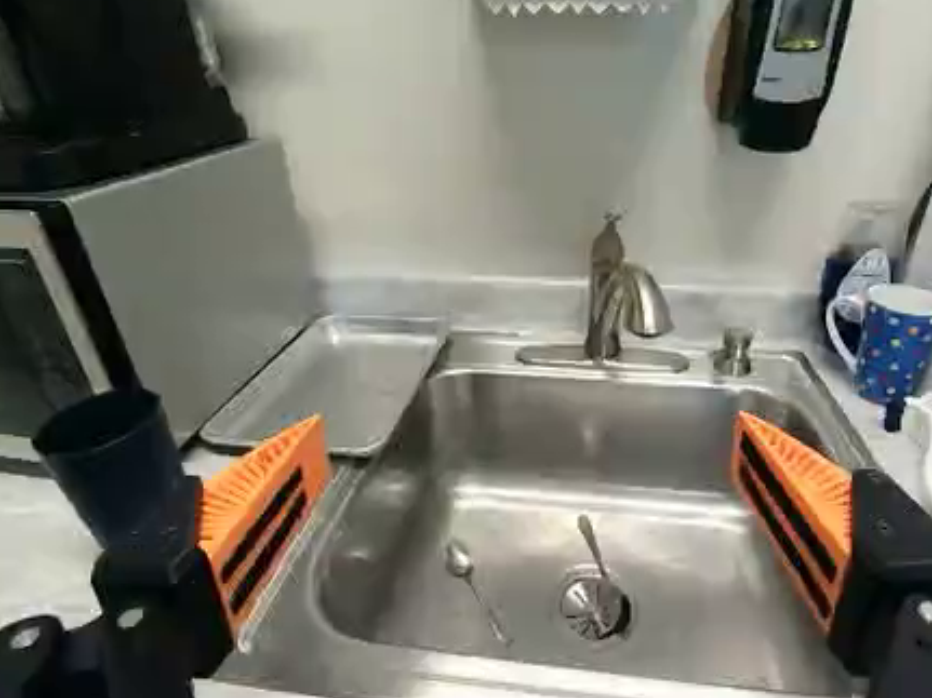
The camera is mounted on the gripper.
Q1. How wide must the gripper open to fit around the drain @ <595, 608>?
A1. Roughly 9.0 centimetres

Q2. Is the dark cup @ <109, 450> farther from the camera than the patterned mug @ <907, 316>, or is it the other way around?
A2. The patterned mug

